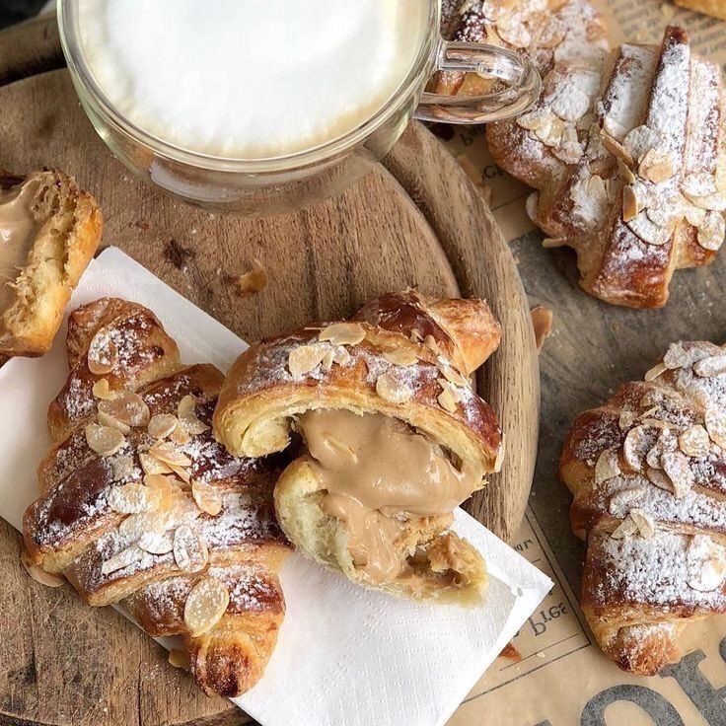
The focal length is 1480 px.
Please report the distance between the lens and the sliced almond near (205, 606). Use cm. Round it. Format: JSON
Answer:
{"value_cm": 43}
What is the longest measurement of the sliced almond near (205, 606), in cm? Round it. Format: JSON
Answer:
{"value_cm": 2}
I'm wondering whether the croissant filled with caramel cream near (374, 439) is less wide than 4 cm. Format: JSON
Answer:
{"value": false}
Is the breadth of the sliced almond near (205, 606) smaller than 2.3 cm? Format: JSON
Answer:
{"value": true}
